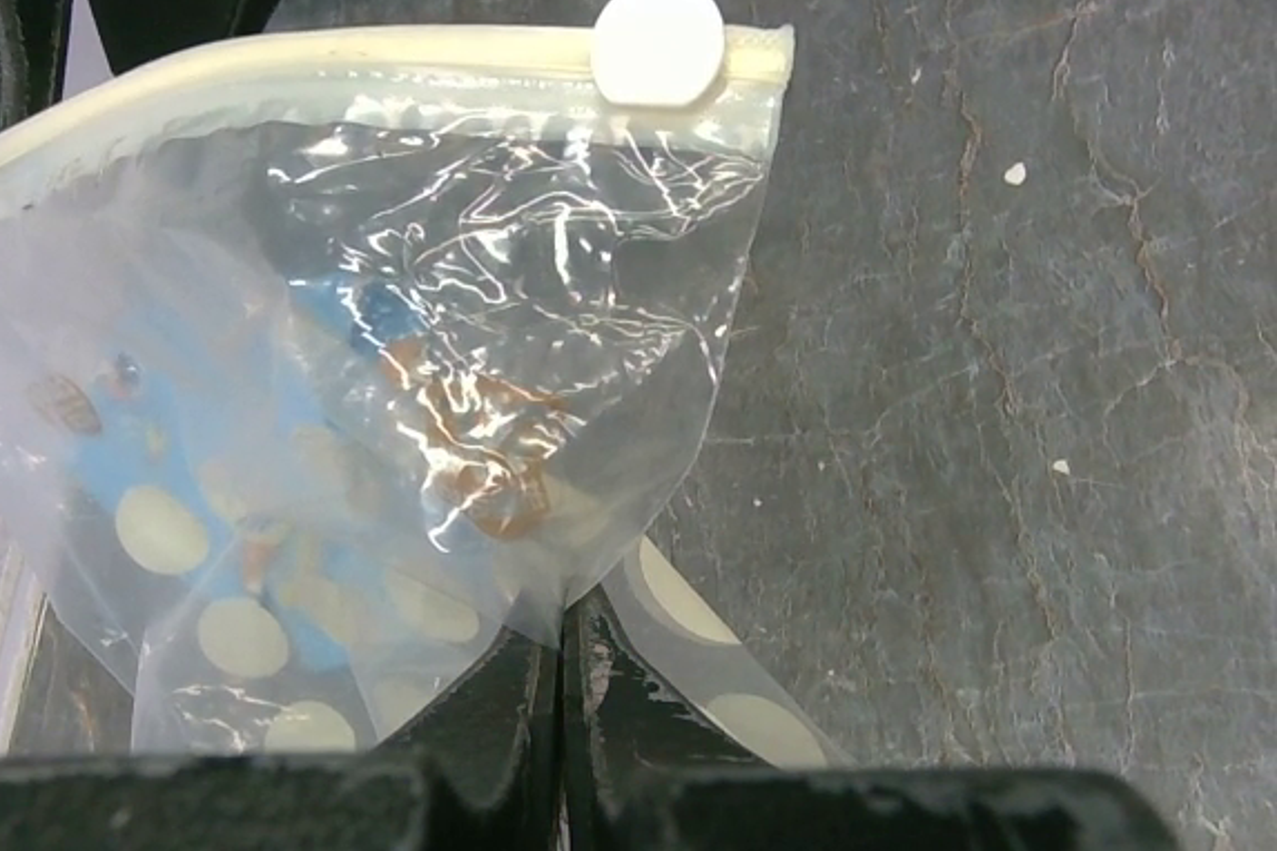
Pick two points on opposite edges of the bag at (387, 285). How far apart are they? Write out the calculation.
Actual span ≈ 8.7 cm
Endpoints: (250, 39), (564, 604)
Apparent span = √((564 - 250)² + (604 - 39)²) = 646 px
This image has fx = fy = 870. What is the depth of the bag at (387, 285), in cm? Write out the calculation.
Depth = focal length × actual span / apparent span = 870 × 8.7 / 646 = 11.7 cm
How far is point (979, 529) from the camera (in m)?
0.267
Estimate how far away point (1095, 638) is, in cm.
24.4
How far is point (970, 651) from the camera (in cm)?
26.2
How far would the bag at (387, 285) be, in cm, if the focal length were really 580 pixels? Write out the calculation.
Depth = focal length × actual span / apparent span = 580 × 8.7 / 646 = 7.8 cm
